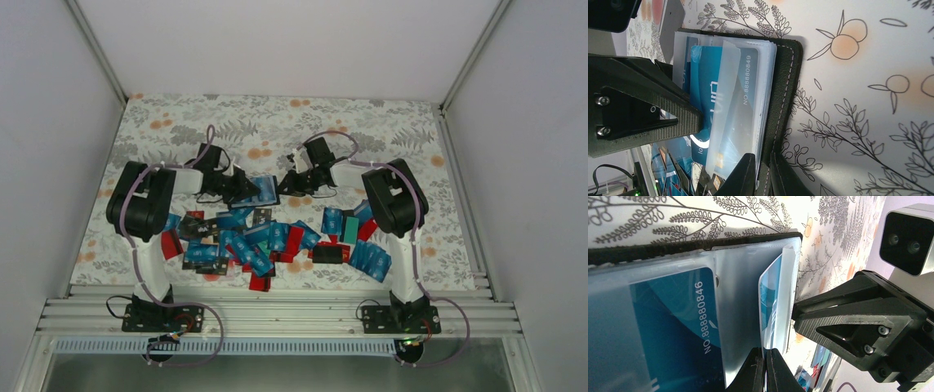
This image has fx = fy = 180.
How far does the hand need to go straight ahead to be even with the card holder at (787, 94)?
=> Around 6 mm
does the gripper need to shift left to line up with the card holder at (787, 94)
Write 1 for yes and 0 for no.
=> 0
